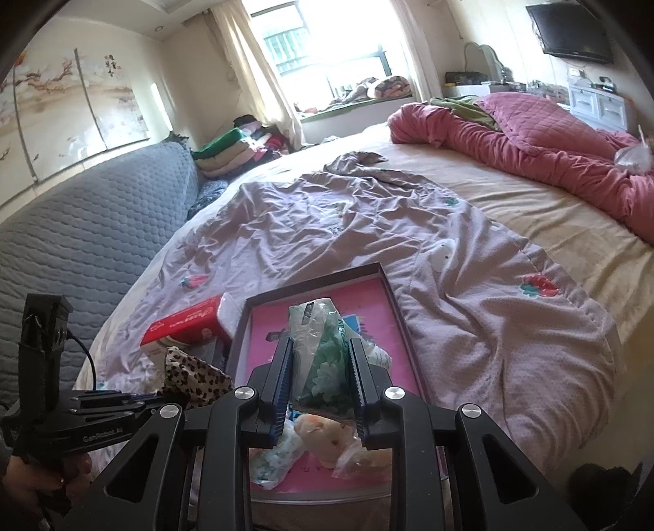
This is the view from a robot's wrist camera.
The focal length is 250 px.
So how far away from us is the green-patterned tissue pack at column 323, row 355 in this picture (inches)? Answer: 4.3 in
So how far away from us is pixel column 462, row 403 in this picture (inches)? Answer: 8.0 in
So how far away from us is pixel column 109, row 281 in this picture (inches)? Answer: 27.7 in
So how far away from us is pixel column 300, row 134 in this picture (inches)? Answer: 91.7 in
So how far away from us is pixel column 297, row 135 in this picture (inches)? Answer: 90.9 in
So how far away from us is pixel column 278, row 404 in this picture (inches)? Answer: 3.0 in
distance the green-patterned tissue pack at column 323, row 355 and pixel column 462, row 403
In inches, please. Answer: 7.5 in
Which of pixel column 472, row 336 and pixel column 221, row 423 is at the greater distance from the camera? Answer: pixel column 472, row 336
